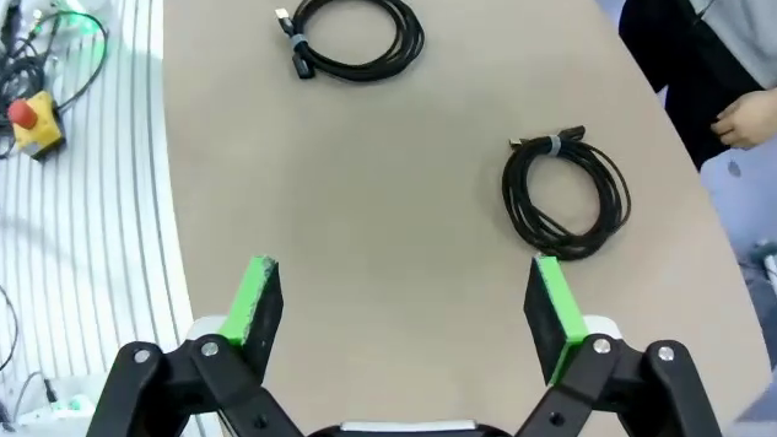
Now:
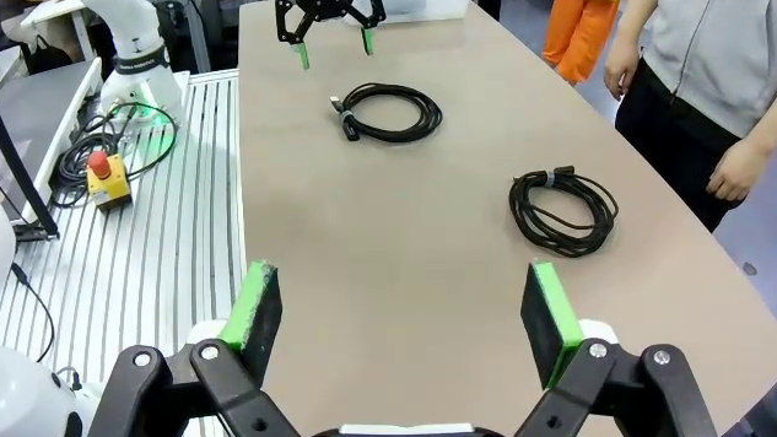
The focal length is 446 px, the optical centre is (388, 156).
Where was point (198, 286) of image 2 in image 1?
[147, 252]
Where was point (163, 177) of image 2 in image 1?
[97, 103]
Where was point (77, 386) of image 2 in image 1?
[52, 395]
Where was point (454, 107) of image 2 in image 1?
[439, 17]
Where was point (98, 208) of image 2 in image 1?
[33, 157]
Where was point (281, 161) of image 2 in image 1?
[218, 116]
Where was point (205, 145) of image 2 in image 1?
[139, 52]
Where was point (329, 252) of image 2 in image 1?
[282, 257]
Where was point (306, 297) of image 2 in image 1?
hidden
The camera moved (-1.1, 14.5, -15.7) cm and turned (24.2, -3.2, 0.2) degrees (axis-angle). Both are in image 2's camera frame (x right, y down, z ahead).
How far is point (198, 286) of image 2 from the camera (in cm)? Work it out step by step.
Same point in image 1: (147, 252)
Lens distortion: too large to triangulate
Depth ≈ 60.4 cm
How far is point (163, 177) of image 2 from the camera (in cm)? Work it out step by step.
Same point in image 1: (97, 103)
Lens distortion: too large to triangulate
Depth ≈ 78.5 cm
